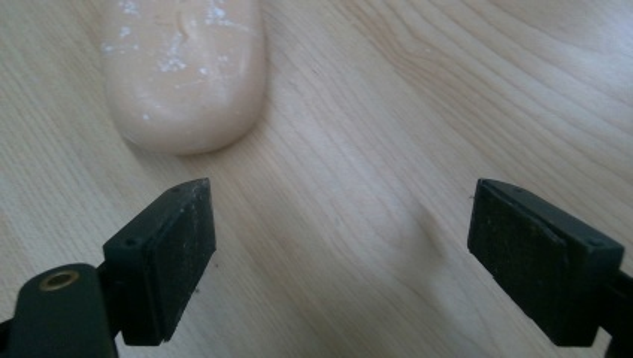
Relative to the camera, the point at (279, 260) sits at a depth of 114 millimeters.
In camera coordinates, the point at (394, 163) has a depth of 124 millimeters.
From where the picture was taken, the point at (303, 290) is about 111 millimeters away.
